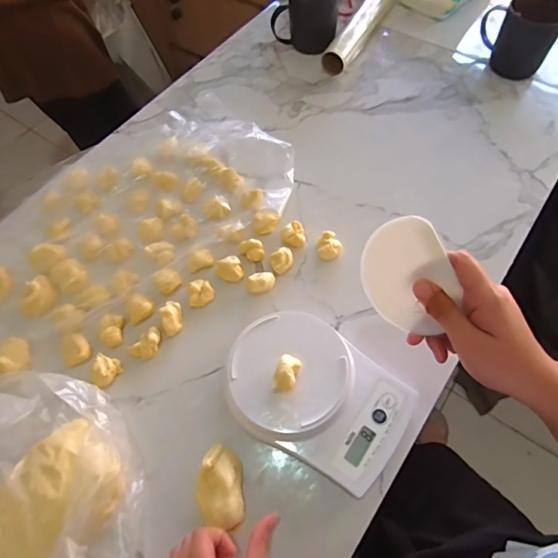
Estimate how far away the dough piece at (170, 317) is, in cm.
50.3
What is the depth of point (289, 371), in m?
0.414
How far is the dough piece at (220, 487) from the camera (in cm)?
40.3
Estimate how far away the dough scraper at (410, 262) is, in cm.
34.5
